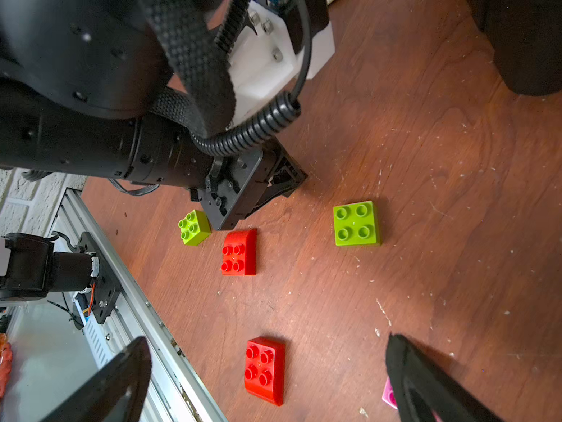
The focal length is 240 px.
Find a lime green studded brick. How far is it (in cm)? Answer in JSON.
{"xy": [355, 225], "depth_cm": 19.1}
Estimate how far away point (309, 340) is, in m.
0.22
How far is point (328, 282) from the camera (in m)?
0.22
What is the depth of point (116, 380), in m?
0.07
